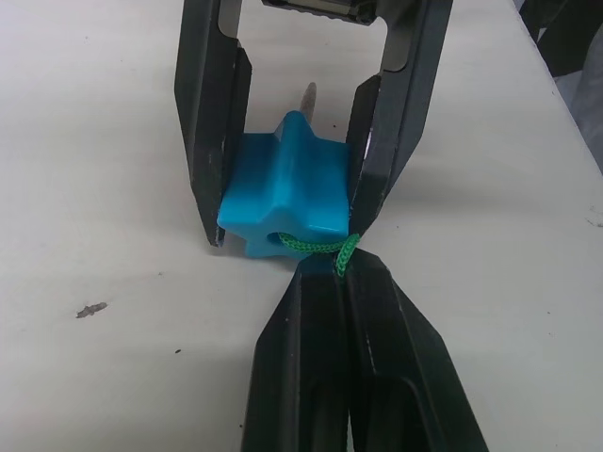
Estimate, in the real 3D scene, the distance from the spot at (55, 413) to the spot at (368, 137). Use m. No need to be exact. Tell me briefly.
Answer: Going straight from the spot at (55, 413) to the spot at (368, 137) covers 0.09 m.
Estimate, in the real 3D scene, the distance from the spot at (73, 298) to the spot at (87, 206). Use m. No need to be exact. Tell me briefly.
Answer: Going straight from the spot at (73, 298) to the spot at (87, 206) covers 0.03 m.
Estimate, in the real 3D scene, the distance from the spot at (445, 272) to the spot at (311, 253). Use m. No need to be exact. Tell me briefly.
Answer: Going straight from the spot at (445, 272) to the spot at (311, 253) covers 0.04 m.
what depth is the spot at (73, 298) at
Use m. No need to be exact. Tell me briefly.
Answer: The spot at (73, 298) is at a depth of 0.09 m.
